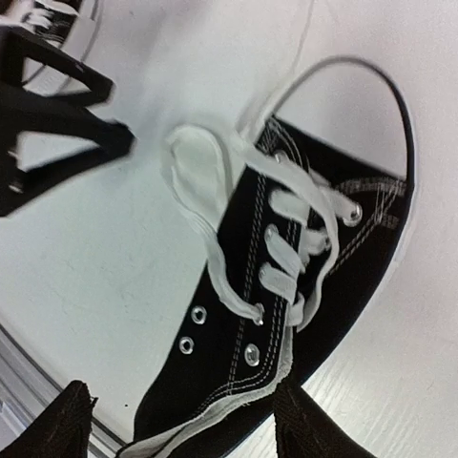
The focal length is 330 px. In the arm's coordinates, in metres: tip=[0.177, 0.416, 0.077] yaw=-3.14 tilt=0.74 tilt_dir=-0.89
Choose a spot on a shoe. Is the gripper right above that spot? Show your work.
Shoe: at (316, 217)
Spot straight below the gripper: (239, 357)
Offset right in the picture ≈ 0.031 m
Offset up in the picture ≈ 0.059 m
Picture right, in the arm's axes = (cos(yaw), sin(yaw)) = (cos(-3.14), sin(-3.14)) = (-1.000, -0.002)
Picture up, in the arm's axes = (-sin(yaw), cos(yaw)) = (0.002, -1.000)
Move = offset right × picture right + offset up × picture up = 0.031 × (-1.000, -0.002) + 0.059 × (0.002, -1.000) = (-0.031, -0.059) m
Target = tip + move = (0.177, 0.416) + (-0.031, -0.059) = (0.146, 0.357) m
Length of the move = √((-0.031)² + (-0.059)²) = 0.067 m
Lined up (within 0.02 m)? 0.067 ≥ 0.02, so no
